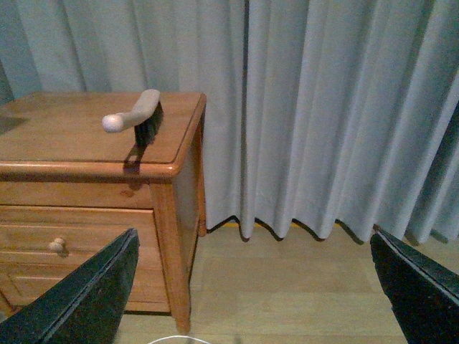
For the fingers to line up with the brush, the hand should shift 14 cm to the left.
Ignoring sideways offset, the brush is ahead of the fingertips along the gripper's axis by 36 cm.
